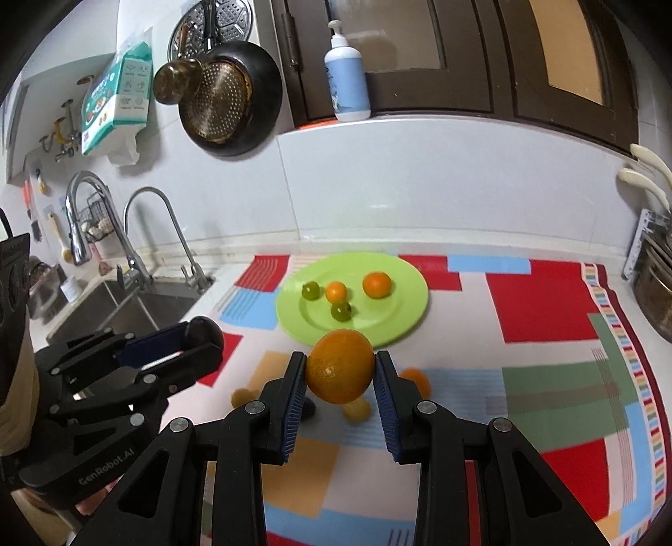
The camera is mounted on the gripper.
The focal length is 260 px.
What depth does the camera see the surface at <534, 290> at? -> 33.1 cm
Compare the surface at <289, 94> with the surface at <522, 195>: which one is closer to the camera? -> The surface at <522, 195>
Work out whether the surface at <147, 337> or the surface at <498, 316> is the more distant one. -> The surface at <498, 316>
